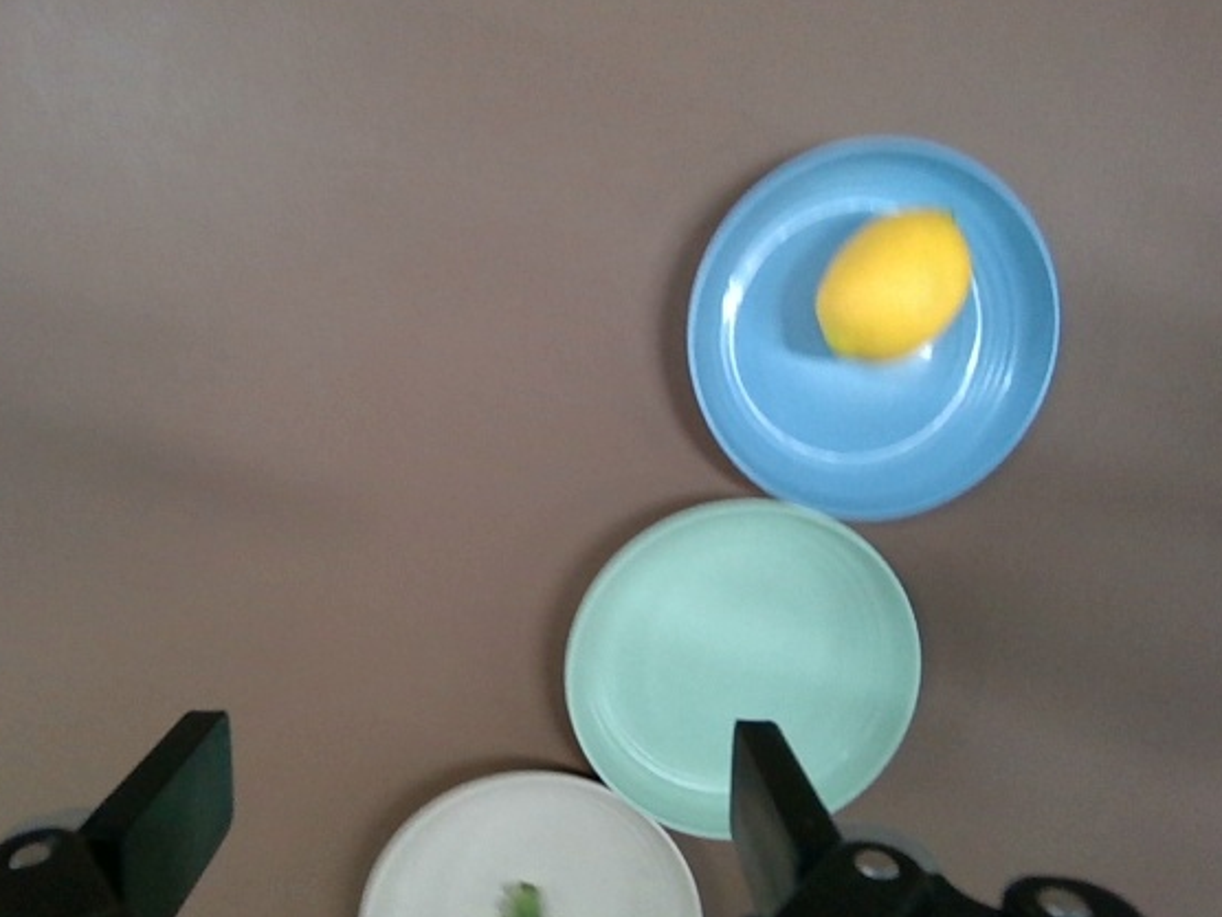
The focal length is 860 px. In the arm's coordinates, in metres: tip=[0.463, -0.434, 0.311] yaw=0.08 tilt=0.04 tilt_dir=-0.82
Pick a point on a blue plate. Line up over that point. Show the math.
Blue plate: pixel (845, 438)
Spot straight below the gripper: (503, 482)
Gap right in the image ~ 0.186 m
Gap up in the image ~ 0.021 m
Image right, in the arm's axes = (cos(yaw), sin(yaw)) = (cos(0.08), sin(0.08)) = (0.997, 0.080)
Image up, in the arm's axes = (-sin(yaw), cos(yaw)) = (-0.080, 0.997)
Move = gap right * image right + gap up * image up = 0.186 * (0.997, 0.080) + 0.021 * (-0.080, 0.997) = (0.184, 0.036) m
Target = tip + move = (0.463, -0.434) + (0.184, 0.036) = (0.647, -0.398) m
Length of the move = sqrt(0.184**2 + 0.036**2) = 0.187 m
Lined up before moving (within 0.02 m)? 0.187 >= 0.02, so no
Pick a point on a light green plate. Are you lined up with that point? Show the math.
Light green plate: pixel (752, 605)
Spot straight below the gripper: (503, 482)
Gap right in the image ~ 0.139 m
Gap up in the image ~ -0.074 m
Image right, in the arm's axes = (cos(yaw), sin(yaw)) = (cos(0.08), sin(0.08)) = (0.997, 0.080)
Image up, in the arm's axes = (-sin(yaw), cos(yaw)) = (-0.080, 0.997)
Move = gap right * image right + gap up * image up = 0.139 * (0.997, 0.080) + (-0.074) * (-0.080, 0.997) = (0.145, -0.063) m
Target = tip + move = (0.463, -0.434) + (0.145, -0.063) = (0.608, -0.497) m
Length of the move = sqrt(0.145**2 + (-0.063)**2) = 0.158 m
Lined up (within 0.02 m)? 0.158 >= 0.02, so no
